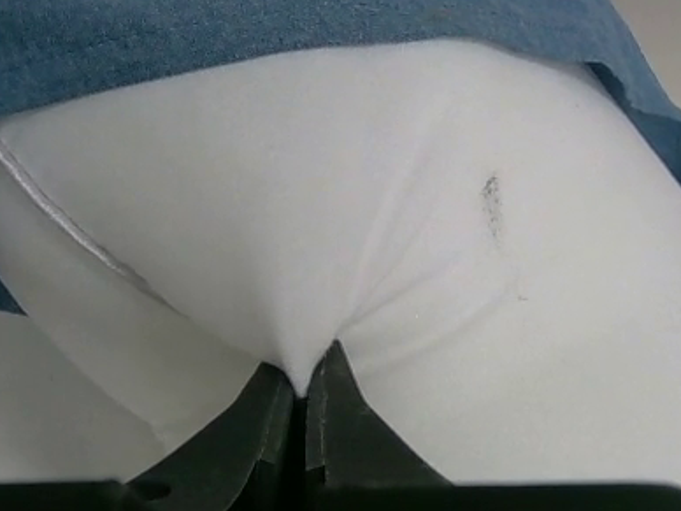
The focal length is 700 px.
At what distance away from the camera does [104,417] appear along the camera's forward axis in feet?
1.15

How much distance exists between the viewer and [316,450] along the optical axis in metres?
0.09

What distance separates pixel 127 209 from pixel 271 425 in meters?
0.08

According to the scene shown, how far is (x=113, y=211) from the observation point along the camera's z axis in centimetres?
15.8

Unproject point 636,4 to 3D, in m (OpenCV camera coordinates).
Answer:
(0.185, -0.157, 0.434)

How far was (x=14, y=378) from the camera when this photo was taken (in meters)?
0.35

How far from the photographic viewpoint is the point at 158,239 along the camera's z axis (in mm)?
158

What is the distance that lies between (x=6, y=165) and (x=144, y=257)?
38mm

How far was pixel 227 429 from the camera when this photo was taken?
3.75 inches

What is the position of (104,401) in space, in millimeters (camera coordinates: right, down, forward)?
(-121, 75, 353)

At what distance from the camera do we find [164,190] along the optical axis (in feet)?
0.52

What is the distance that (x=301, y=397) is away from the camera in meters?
0.11

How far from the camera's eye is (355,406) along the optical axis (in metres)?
0.10

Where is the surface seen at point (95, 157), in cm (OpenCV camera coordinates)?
(-5.6, -2.3, 15.9)
